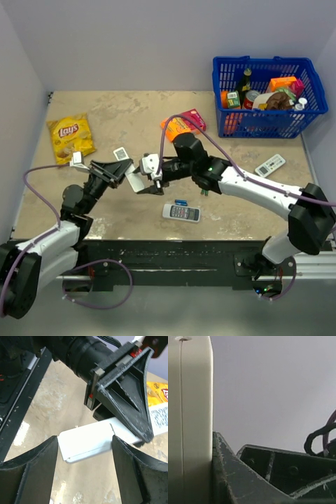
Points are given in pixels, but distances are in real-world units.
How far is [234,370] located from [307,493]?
707 millimetres

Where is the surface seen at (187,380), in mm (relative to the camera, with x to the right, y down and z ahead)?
(-21, -13, 95)

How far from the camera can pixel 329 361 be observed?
0.889 m

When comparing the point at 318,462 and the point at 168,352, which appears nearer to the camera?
the point at 168,352

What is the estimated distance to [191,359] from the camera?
0.304 feet

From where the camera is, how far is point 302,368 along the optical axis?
0.883 metres

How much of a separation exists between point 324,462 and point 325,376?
2.286 feet

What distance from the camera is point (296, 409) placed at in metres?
0.869

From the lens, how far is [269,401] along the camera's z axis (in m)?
0.868

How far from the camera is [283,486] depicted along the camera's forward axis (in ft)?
0.734

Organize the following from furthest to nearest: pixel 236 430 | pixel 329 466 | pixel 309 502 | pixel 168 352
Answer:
pixel 236 430 → pixel 329 466 → pixel 168 352 → pixel 309 502

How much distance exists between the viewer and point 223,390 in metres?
0.862

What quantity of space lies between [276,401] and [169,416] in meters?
0.777

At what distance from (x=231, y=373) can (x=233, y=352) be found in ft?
0.210

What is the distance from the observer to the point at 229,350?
87.7 centimetres

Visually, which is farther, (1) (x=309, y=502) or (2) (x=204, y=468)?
(2) (x=204, y=468)

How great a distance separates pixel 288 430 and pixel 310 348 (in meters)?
0.247

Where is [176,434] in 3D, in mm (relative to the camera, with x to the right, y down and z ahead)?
(-26, 5, 102)

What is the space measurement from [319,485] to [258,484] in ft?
0.396

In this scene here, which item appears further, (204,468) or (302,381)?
(302,381)

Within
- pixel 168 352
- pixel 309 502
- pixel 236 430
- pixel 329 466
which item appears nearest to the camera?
pixel 309 502

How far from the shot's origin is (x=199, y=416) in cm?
10.1

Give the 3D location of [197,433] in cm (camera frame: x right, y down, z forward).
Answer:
(-1.8, 0.4, 10.3)
